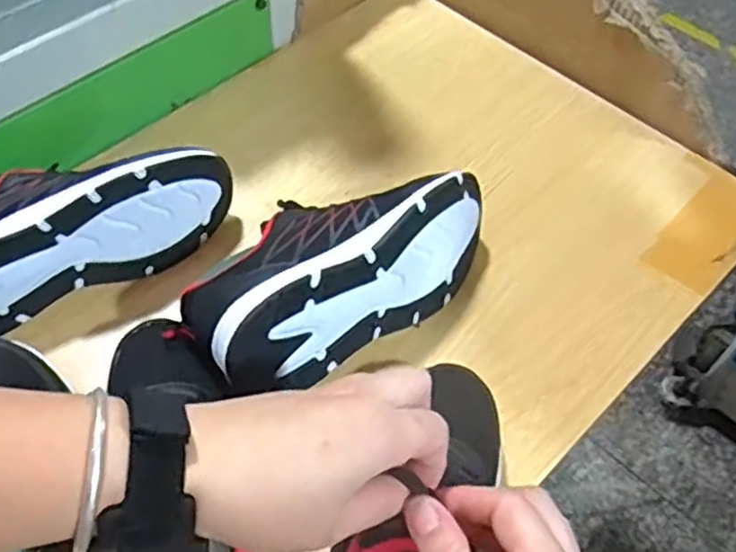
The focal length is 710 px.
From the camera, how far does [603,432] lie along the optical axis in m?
1.344

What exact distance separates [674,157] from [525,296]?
0.741ft

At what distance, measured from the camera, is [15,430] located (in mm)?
249

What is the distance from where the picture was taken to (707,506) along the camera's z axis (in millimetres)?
1271

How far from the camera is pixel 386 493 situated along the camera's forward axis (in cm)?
32.9

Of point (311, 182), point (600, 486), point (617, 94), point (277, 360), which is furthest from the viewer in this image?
point (600, 486)

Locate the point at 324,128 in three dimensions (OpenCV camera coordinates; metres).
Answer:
(-0.041, -0.141, 0.675)

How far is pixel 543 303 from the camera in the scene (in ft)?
1.893

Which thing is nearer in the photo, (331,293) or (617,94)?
(331,293)

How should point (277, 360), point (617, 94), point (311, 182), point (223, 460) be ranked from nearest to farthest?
point (223, 460)
point (277, 360)
point (311, 182)
point (617, 94)

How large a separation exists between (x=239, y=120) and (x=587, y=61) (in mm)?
355

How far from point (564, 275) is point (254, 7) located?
15.23 inches

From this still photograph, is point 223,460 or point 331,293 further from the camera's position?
point 331,293

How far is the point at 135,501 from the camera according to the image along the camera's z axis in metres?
0.256

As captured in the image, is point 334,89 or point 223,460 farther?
point 334,89

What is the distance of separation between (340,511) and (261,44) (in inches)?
21.44

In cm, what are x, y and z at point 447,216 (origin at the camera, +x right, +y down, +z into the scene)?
(5.9, -4.4, 53.0)

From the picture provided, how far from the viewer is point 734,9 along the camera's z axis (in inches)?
85.56

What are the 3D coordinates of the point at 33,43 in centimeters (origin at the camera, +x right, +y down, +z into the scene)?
(-25.9, -18.0, 54.0)

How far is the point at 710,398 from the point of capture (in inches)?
50.34

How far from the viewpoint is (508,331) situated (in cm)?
56.1

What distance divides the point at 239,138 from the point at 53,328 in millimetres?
243

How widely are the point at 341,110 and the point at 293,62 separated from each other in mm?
84
